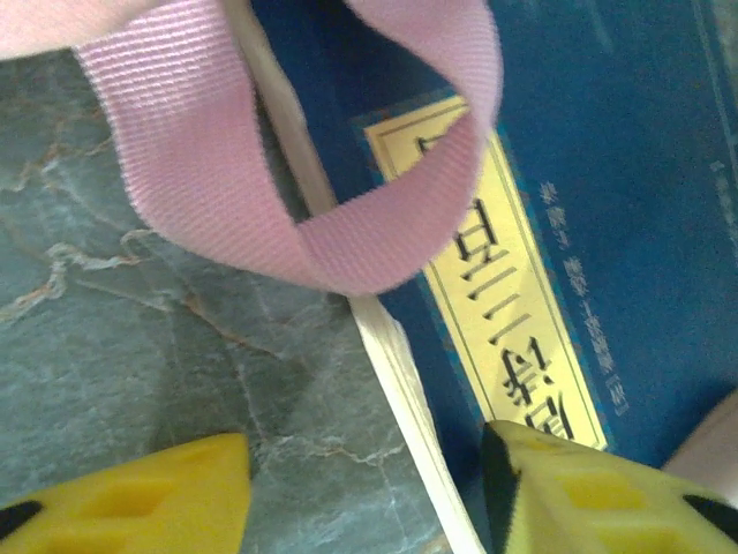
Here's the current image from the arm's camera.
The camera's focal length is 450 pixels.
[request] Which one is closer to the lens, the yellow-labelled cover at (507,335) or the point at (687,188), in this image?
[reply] The yellow-labelled cover at (507,335)
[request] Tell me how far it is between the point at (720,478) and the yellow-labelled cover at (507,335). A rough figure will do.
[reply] 66 mm
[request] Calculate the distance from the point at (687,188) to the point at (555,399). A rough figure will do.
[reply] 75 mm
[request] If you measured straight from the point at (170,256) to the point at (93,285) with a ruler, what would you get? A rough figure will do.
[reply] 14 mm
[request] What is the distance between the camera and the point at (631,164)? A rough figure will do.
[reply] 122 mm
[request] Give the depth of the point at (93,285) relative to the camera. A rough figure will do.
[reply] 81 mm
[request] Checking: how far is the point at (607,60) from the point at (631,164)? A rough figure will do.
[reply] 28 mm
